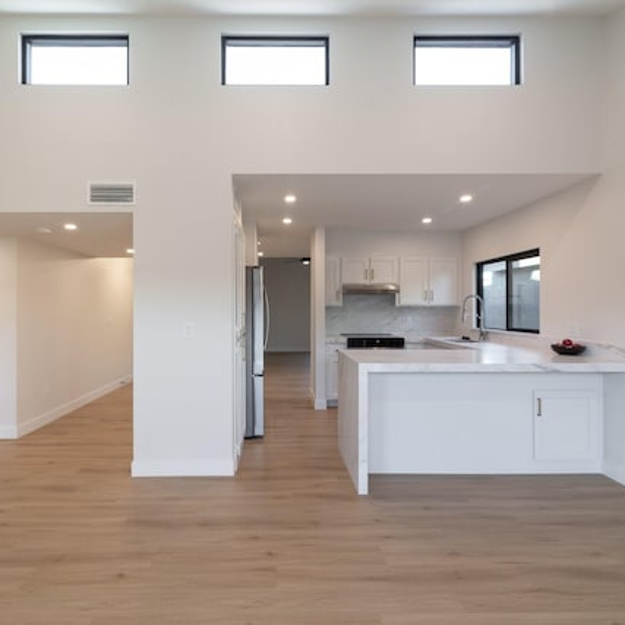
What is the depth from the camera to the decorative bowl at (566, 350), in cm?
352.9
